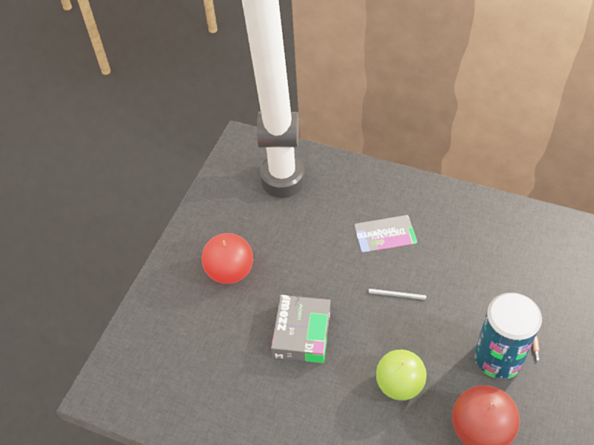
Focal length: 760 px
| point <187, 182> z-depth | 215 cm |
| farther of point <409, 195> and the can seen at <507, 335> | Point <409, 195> |
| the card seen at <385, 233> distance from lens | 117 cm |
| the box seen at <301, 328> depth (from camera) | 105 cm |
